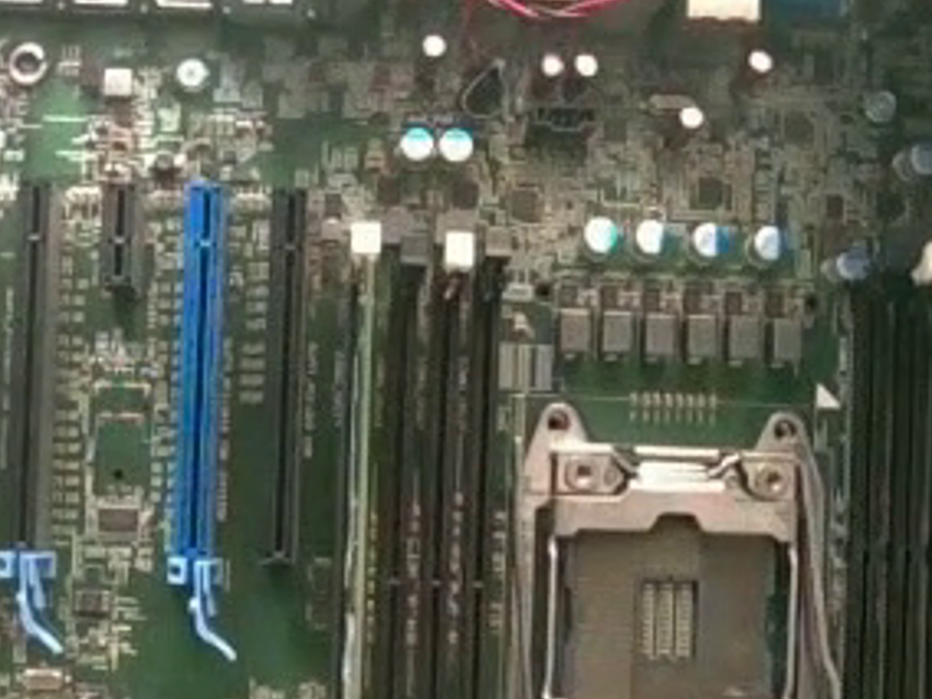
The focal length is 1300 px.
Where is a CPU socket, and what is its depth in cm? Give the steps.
Pixel: (654, 549)
Edge pixels: (515, 614), (797, 621)
Span in pixels = sqrt((797 - 515)^2 + (621 - 614)^2) = 282 px
True span ≈ 7.1 cm
Depth = focal length * true span / span in pixels = 1300 * 7.1 / 282 = 32.7 cm
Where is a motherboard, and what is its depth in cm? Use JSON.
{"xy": [405, 490], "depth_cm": 32.0}
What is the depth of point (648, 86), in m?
0.325
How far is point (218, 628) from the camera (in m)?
0.322
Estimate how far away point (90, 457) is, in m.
0.323
